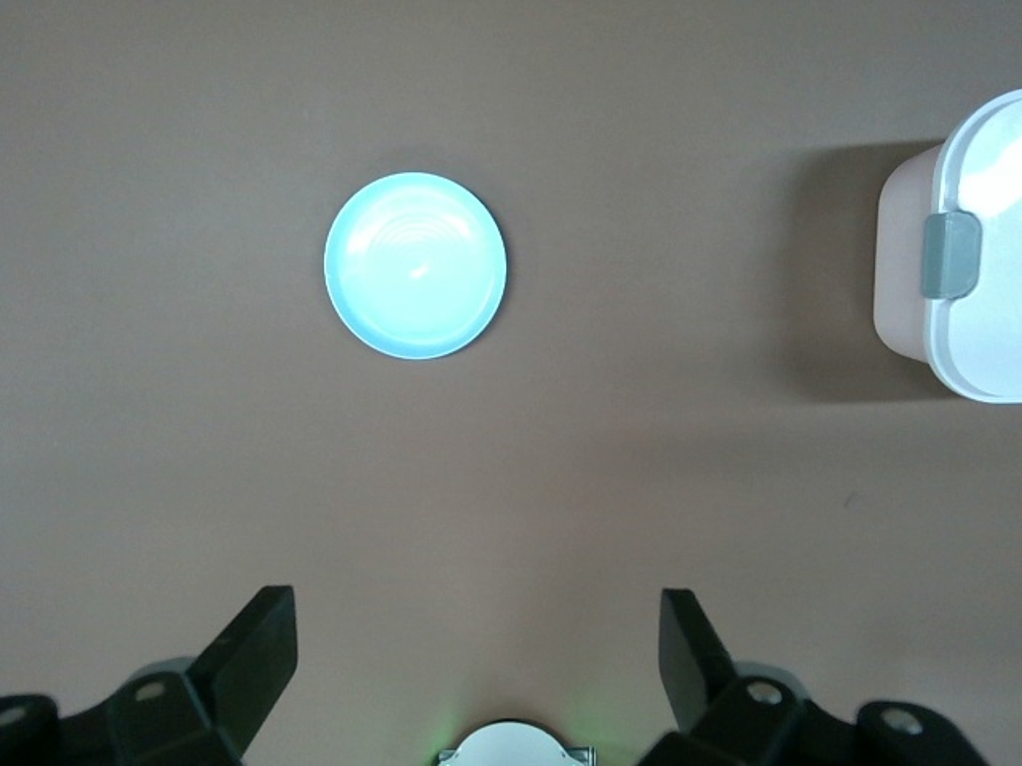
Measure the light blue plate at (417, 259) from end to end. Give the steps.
Real span ≈ 18.3 cm
Edges: (415, 173), (415, 358)
Span in the image = 358 - 173 = 185 px
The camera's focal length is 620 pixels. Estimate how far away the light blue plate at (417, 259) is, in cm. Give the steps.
Depth = focal length * real span / span in the image = 620 * 18.3 / 185 = 61.3 cm
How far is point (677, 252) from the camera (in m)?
0.625
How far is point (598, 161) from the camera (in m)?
0.611
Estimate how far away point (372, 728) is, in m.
0.742
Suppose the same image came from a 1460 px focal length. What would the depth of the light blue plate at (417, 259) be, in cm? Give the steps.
Depth = focal length * real span / span in the image = 1460 * 18.3 / 185 = 144.4 cm
